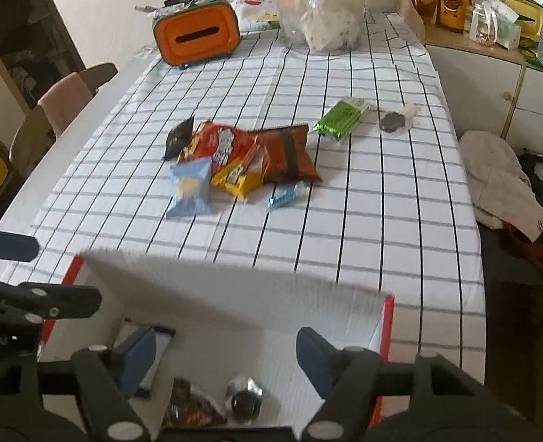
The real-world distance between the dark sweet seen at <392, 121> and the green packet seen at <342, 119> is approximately 9 centimeters.
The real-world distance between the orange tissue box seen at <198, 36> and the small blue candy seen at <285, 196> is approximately 50 centimeters.
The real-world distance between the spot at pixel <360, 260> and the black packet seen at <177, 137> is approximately 33 centimeters.
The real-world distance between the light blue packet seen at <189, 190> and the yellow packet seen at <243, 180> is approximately 7 centimeters.
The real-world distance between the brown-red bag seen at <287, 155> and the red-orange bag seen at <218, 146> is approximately 11 centimeters.
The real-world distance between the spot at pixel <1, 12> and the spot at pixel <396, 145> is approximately 351 centimeters.
